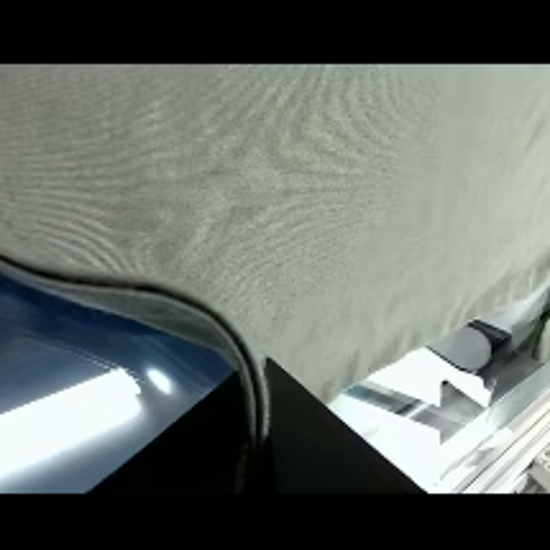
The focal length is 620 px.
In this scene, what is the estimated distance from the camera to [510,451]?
527 mm

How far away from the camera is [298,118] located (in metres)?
0.19

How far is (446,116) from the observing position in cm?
24.5

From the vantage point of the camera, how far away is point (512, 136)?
288 millimetres

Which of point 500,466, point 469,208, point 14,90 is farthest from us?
point 500,466

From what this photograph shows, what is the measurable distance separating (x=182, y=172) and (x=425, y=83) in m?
0.11

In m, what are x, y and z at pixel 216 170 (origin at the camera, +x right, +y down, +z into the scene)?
(-0.017, -0.030, 0.178)

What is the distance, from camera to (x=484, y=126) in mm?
267

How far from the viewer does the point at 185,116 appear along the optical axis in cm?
16.4

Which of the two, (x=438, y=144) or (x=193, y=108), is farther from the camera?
(x=438, y=144)

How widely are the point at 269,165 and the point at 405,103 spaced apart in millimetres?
65

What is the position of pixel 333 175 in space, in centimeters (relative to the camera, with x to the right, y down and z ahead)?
(2.0, -3.4, 21.3)

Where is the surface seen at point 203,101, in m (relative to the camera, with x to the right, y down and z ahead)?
(-0.019, -0.047, 0.166)

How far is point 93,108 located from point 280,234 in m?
0.08

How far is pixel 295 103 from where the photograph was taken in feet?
0.62

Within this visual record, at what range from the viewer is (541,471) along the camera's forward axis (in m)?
0.55

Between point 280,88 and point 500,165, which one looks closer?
point 280,88

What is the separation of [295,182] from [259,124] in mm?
27

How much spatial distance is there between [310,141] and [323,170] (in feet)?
0.04

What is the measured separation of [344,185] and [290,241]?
29 mm

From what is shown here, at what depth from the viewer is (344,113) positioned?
0.20 m

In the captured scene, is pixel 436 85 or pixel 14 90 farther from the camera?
pixel 436 85

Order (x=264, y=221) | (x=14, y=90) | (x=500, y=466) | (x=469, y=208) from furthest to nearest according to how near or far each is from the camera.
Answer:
(x=500, y=466) > (x=469, y=208) > (x=264, y=221) > (x=14, y=90)
